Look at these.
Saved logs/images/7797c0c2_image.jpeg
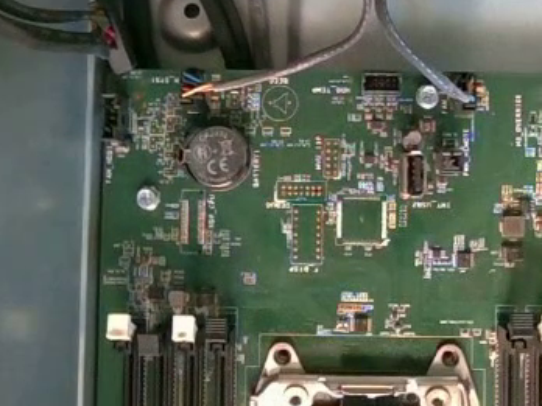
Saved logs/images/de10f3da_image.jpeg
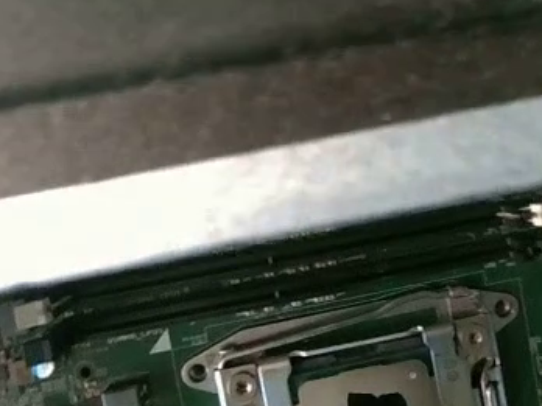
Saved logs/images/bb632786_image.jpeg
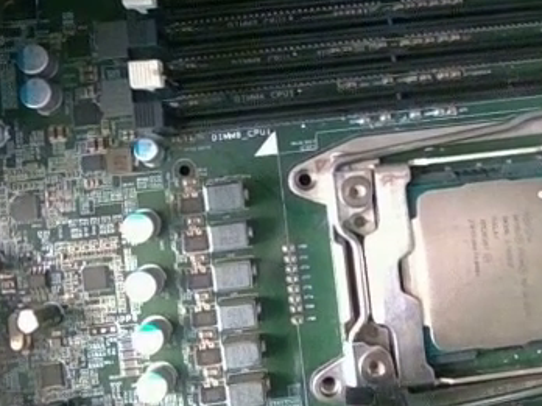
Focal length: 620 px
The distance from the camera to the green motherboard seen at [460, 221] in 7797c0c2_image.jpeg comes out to 20.3 cm.
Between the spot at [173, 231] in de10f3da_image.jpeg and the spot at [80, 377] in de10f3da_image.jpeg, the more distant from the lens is the spot at [80, 377] in de10f3da_image.jpeg.
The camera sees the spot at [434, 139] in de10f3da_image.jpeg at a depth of 3.5 cm.
